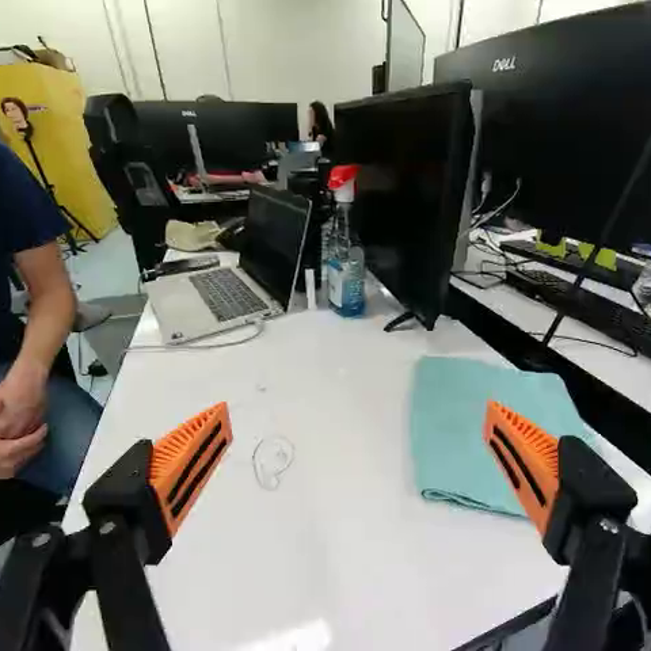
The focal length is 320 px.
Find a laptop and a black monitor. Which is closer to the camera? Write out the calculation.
Laptop: pixel (221, 296), depth ≈ 70.2 cm
Black monitor: pixel (410, 190), depth ≈ 51.5 cm
Comparison: 51.5 < 70.2
Answer: black monitor
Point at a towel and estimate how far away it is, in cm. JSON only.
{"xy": [475, 441], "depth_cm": 38.4}
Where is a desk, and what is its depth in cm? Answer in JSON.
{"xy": [332, 556], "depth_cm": 28.6}
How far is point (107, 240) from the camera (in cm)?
361.1
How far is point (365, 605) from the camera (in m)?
0.257
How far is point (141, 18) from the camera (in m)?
3.216
